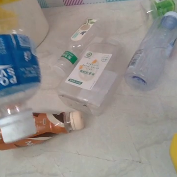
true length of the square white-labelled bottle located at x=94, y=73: 150 millimeters
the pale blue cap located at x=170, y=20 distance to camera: 380 millimeters
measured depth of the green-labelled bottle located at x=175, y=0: 391 millimeters
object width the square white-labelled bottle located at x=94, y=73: 89 millimeters
